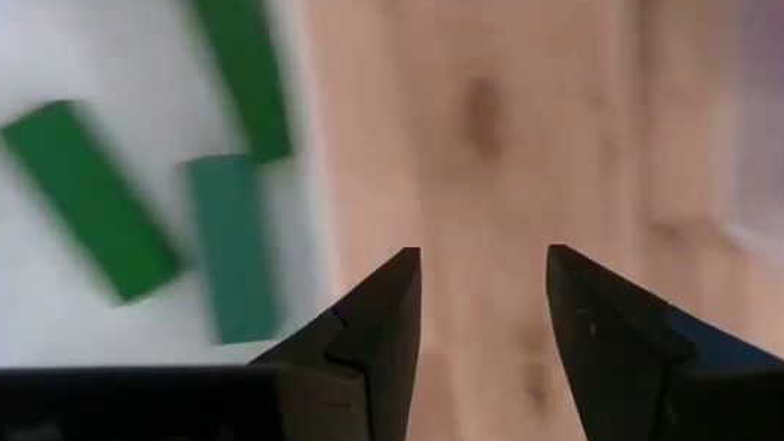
**Question:** When pixel columns are numbered from the right, which object has the smaller column index, the green bar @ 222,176 or the long green bar-shaped block @ 48,139?
**Answer:** the green bar

**Question:** Which border of the image, right or left, is nearer to the long green bar-shaped block @ 48,139?
**Answer:** left

**Question:** Judged from the camera's view, is the sentence 'the green bar is not on the gripper's right' false or true?
**Answer:** true

